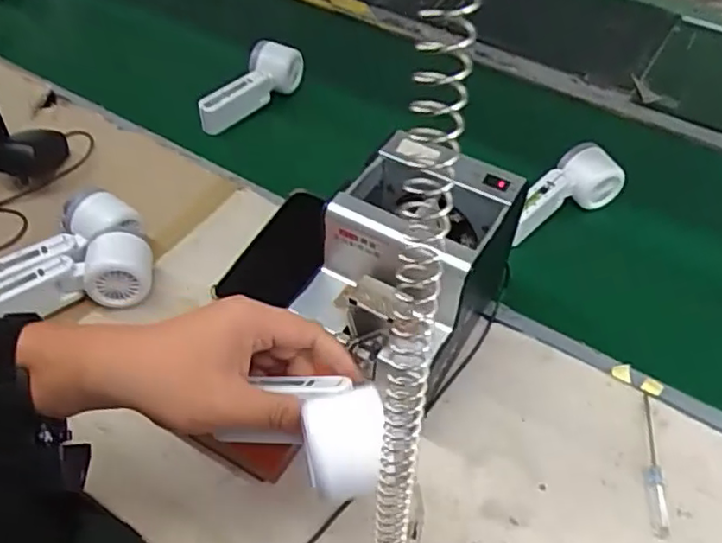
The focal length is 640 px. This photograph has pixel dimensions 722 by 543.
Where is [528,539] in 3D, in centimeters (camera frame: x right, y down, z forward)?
(12.4, 19.7, 47.3)

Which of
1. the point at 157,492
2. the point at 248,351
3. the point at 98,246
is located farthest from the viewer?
the point at 98,246

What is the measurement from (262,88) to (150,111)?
0.58 m

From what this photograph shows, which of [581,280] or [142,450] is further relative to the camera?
[581,280]

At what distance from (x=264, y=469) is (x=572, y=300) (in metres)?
0.52

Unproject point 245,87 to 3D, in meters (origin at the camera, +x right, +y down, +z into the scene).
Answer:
(-0.153, -0.243, 0.851)

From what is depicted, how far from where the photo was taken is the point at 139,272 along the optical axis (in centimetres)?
59.8

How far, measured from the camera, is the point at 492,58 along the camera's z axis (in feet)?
3.26

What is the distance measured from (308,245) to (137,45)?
841mm

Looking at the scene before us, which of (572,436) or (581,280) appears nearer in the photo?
(572,436)

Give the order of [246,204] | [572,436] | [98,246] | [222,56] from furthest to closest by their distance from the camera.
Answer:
[222,56], [246,204], [98,246], [572,436]

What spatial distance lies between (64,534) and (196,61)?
0.91m

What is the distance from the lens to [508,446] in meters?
0.52

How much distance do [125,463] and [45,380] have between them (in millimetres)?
146

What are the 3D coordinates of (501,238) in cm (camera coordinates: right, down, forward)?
(12.6, -3.0, 57.6)

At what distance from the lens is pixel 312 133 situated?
3.033 feet

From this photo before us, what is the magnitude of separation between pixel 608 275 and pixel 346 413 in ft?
1.89

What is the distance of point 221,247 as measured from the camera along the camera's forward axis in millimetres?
681

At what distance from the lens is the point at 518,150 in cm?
98.1

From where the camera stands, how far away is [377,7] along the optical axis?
3.717 ft

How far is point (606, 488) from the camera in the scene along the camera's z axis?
19.76 inches

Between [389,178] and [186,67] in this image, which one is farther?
[186,67]

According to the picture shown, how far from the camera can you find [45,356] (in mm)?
379
